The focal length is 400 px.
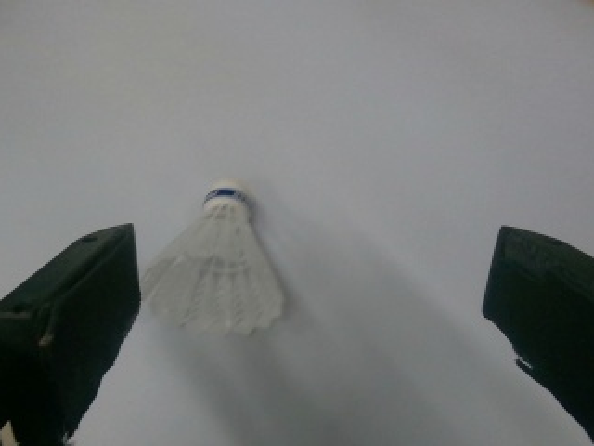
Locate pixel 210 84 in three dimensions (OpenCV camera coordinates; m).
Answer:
(-0.061, -0.098, 0.280)

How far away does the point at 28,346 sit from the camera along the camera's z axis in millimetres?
57

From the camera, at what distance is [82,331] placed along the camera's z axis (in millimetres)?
67

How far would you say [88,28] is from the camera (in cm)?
29.6

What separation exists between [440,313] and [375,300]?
35 mm

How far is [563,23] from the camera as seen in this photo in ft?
1.15

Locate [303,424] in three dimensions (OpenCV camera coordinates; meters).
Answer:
(0.003, 0.094, 0.188)

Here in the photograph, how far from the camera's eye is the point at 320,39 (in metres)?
0.31

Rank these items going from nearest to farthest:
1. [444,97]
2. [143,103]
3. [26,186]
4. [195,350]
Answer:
1. [195,350]
2. [26,186]
3. [143,103]
4. [444,97]

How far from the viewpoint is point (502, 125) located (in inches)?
11.33

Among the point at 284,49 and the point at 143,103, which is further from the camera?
the point at 284,49

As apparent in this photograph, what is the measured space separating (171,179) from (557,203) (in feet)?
0.79

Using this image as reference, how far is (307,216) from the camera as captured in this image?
9.42 inches

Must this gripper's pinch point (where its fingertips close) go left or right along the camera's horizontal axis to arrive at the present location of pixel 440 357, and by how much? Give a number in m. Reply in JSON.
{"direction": "right", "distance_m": 0.072}

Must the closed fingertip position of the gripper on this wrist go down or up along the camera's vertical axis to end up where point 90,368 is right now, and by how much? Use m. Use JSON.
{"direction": "down", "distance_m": 0.018}

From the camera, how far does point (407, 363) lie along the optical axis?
0.677 ft

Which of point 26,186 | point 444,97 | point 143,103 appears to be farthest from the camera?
point 444,97

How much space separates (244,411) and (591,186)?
25.4 cm

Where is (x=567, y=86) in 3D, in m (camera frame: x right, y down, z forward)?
(0.201, -0.102, 0.313)

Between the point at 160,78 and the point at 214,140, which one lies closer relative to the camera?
the point at 214,140

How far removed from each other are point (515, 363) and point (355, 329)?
82 mm

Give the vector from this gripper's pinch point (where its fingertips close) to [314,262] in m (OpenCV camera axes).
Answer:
(0.008, 0.014, 0.113)

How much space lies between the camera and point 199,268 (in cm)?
21.7

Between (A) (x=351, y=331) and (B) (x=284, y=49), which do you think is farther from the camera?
(B) (x=284, y=49)

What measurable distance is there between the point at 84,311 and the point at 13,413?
0.71 inches

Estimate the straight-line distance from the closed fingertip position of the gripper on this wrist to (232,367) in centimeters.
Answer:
11.0

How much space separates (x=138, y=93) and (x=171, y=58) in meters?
0.04
